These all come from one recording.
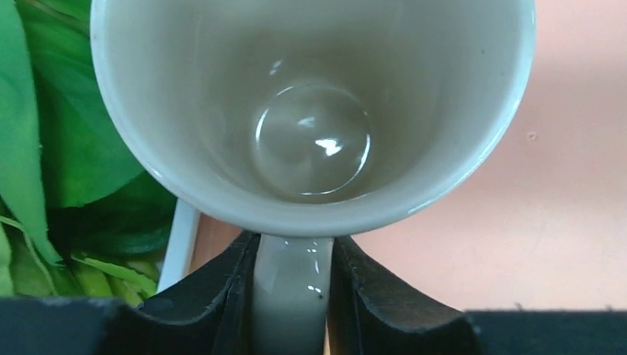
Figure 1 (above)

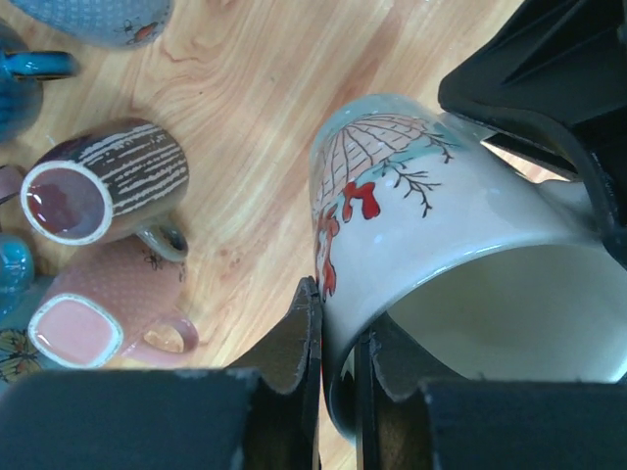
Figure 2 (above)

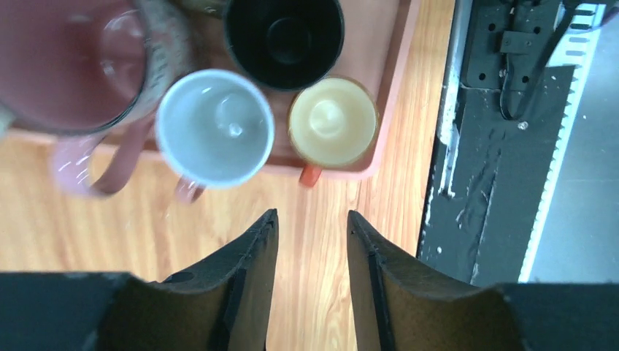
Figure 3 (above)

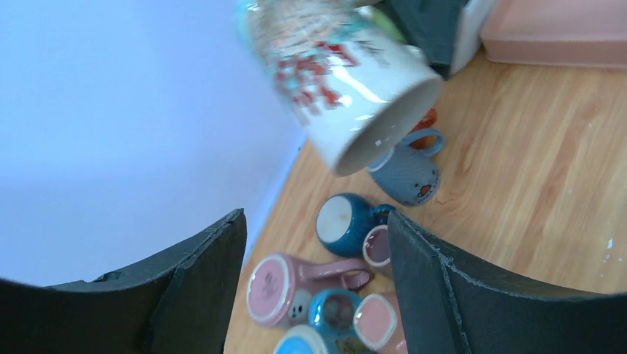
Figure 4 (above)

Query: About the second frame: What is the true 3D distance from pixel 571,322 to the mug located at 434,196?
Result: 75 mm
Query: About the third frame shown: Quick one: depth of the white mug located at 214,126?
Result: 256 mm
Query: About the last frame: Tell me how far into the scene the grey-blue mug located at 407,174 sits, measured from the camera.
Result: 364 mm
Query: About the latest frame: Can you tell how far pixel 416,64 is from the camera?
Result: 186 mm
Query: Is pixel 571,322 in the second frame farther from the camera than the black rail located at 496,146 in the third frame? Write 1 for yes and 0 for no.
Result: 0
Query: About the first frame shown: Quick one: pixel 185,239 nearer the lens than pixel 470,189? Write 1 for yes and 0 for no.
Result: 1
